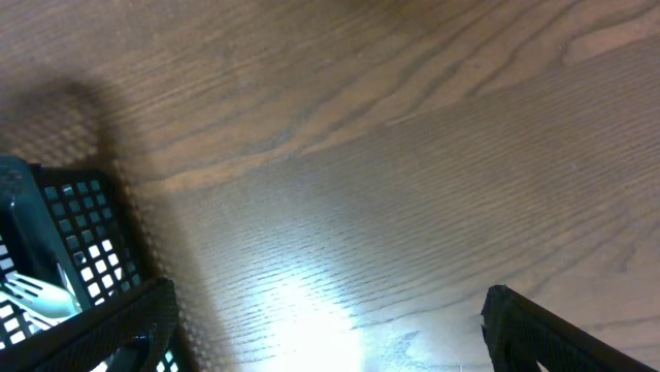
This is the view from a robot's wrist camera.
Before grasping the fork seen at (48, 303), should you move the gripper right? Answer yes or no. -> no
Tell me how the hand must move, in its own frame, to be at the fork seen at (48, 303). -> left by 24.0 cm, down by 14.0 cm and forward by 14.3 cm
